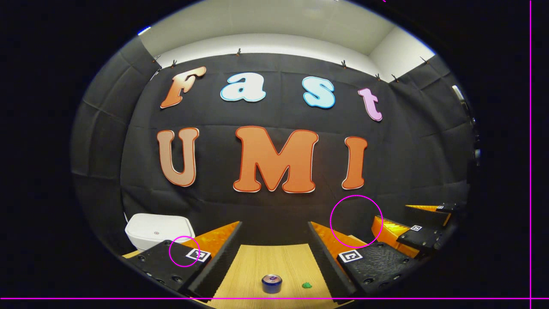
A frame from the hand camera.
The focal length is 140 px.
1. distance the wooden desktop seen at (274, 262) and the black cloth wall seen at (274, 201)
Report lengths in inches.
10.2 inches
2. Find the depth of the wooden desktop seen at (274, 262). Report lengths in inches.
13.5 inches
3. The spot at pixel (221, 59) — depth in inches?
17.8 inches
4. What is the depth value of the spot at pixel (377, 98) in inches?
20.1 inches
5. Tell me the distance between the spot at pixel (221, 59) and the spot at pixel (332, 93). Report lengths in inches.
21.4 inches
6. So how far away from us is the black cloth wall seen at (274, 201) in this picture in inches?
18.4 inches
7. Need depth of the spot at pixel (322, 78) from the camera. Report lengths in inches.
19.1 inches
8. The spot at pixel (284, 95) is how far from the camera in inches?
18.7 inches
